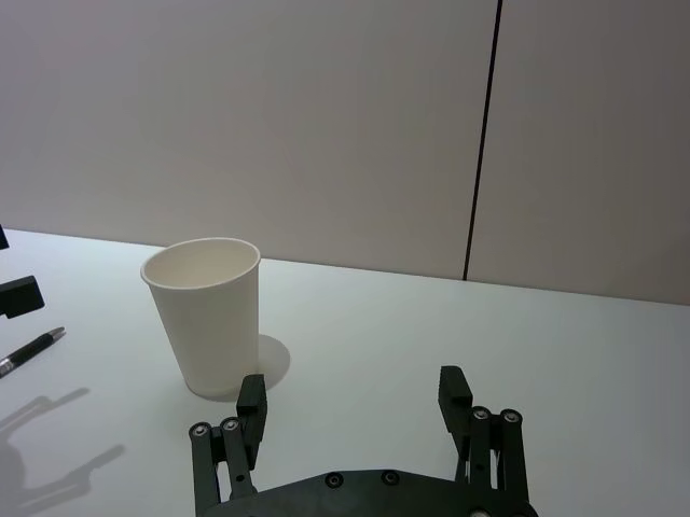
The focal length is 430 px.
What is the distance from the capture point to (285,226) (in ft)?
1.767

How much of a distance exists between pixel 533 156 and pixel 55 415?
48.2 centimetres

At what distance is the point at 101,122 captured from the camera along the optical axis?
53.8 centimetres

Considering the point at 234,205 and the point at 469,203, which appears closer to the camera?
the point at 469,203

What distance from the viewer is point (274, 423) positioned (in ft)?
1.051

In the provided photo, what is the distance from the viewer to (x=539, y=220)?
0.448m

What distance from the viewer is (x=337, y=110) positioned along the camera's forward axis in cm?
45.6

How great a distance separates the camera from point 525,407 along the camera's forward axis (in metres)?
0.328

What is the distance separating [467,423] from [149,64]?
1.706ft

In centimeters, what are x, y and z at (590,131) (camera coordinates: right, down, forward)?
(23.4, -12.0, 39.7)

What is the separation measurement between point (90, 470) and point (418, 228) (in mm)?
376

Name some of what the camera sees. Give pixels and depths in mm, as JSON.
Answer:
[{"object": "black pen", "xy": [31, 349], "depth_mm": 390}]

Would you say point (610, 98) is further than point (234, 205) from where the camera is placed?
No

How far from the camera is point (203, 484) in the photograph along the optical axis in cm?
11.9

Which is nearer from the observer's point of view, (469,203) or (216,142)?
(469,203)

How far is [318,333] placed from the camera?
0.418m

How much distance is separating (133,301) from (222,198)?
0.164 m

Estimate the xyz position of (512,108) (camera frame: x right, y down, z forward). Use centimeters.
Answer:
(16.5, -14.6, 40.8)
